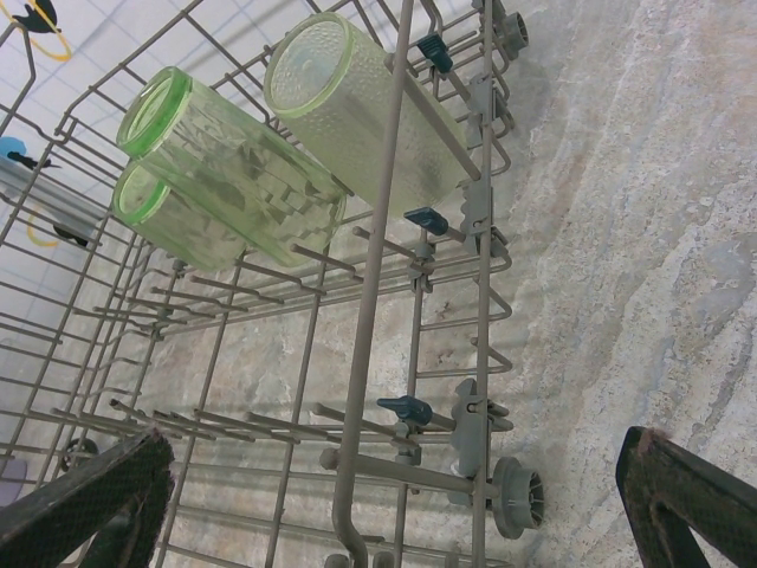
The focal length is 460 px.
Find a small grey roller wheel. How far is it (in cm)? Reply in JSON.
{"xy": [518, 505], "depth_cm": 20.8}
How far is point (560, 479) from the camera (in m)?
0.229
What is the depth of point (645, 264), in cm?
25.0
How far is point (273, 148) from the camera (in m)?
0.308
